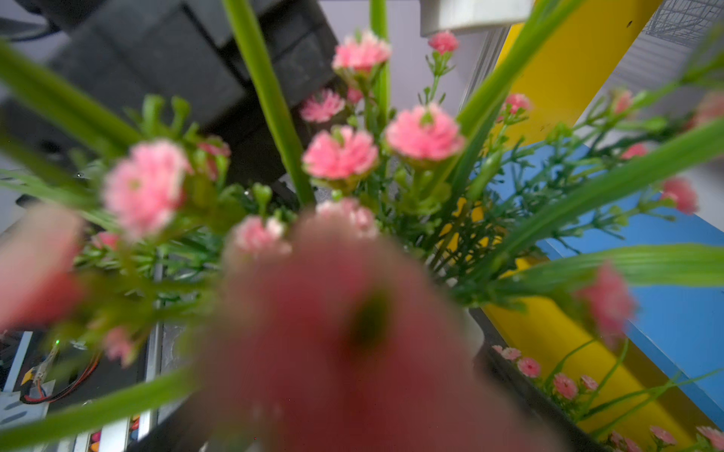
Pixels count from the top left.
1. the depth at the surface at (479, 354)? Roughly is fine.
9 centimeters
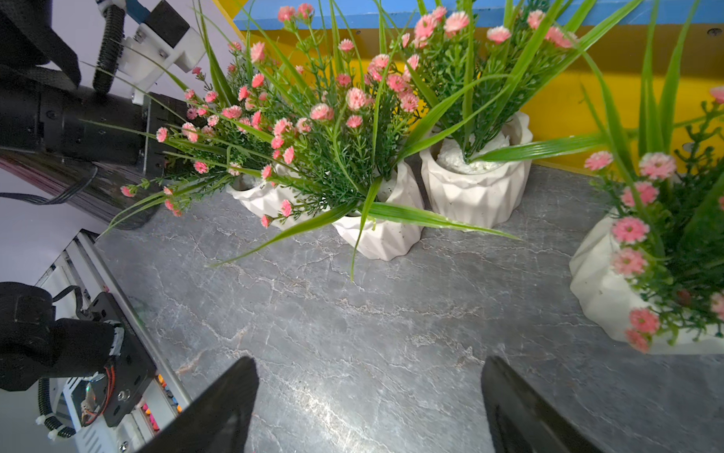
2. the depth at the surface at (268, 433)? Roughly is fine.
26 centimeters
